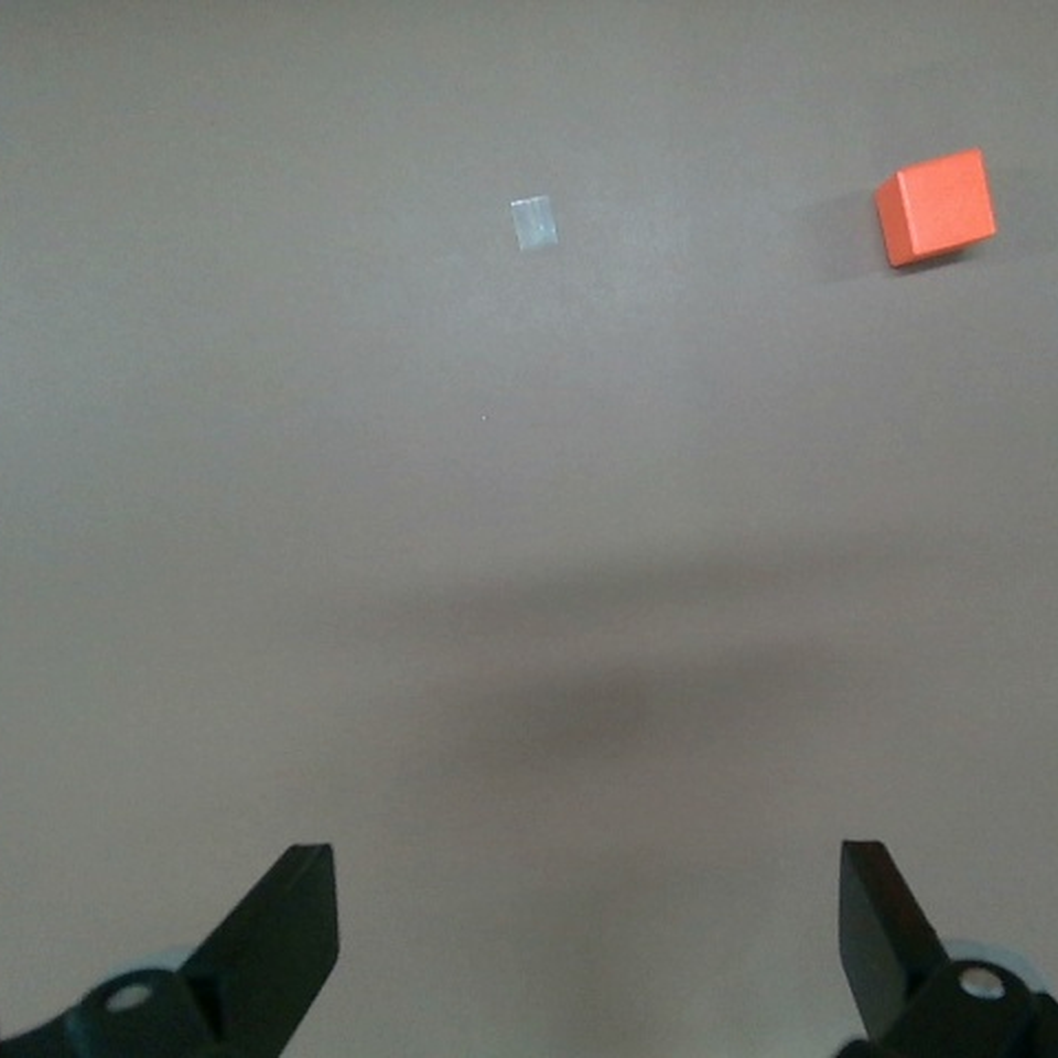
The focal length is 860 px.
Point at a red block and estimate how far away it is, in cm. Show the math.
Position in the image: (933, 203)
Edges: (924, 164), (947, 251)
Size in pixels = sqrt((947 - 924)^2 + (251 - 164)^2) = 90 px
Actual size ≈ 5.1 cm
Depth = focal length * actual size / size in pixels = 860 * 5.1 / 90 = 48.7 cm
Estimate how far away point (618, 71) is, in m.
0.516
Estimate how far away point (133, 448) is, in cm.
55.0
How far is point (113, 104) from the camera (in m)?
0.514
